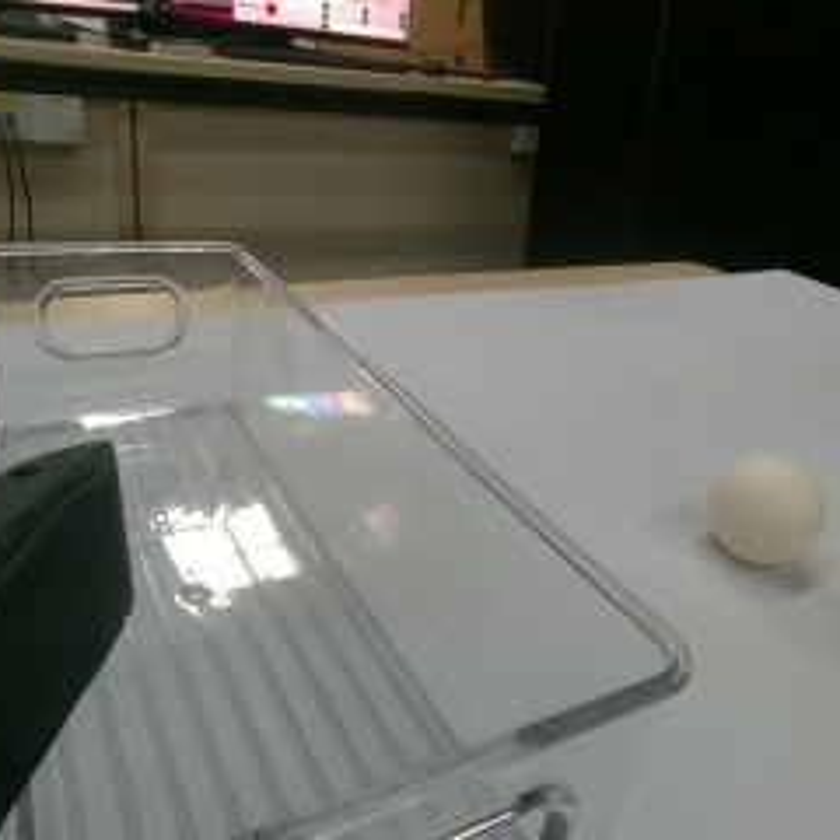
Operator: how far is the small white ball from the camera along each axis (x right, y down, z forward)? give three numbers in mm.
Robot: (121, 28, 262)
